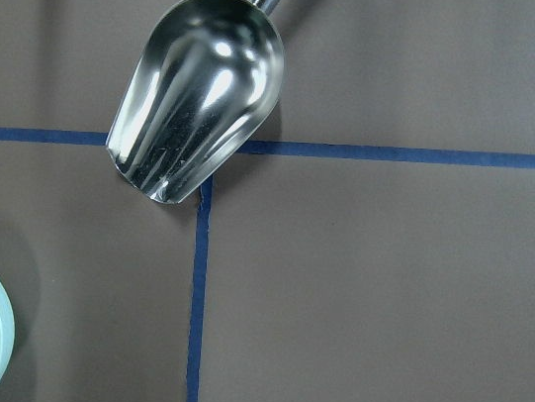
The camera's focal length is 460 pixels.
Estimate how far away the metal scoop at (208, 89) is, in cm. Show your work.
True span: about 9.7 cm
Endpoints: (139, 60), (268, 114)
Apparent span = sqrt((268 - 139)^2 + (114 - 60)^2) = 140 px
Distance from the camera = focal length * true span / apparent span = 460 * 9.7 / 140 = 31.9 cm
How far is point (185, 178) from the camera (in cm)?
32.9
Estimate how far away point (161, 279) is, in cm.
34.7
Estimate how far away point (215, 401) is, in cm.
34.3
